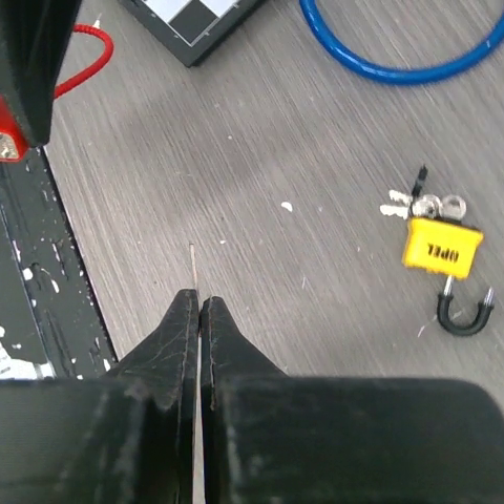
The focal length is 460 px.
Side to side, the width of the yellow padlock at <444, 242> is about 4.6 centimetres.
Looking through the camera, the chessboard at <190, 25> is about 41.4 centimetres away.
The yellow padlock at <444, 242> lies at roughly 32.3 centimetres from the camera.
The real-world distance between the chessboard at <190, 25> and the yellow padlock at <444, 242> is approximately 28.8 centimetres.
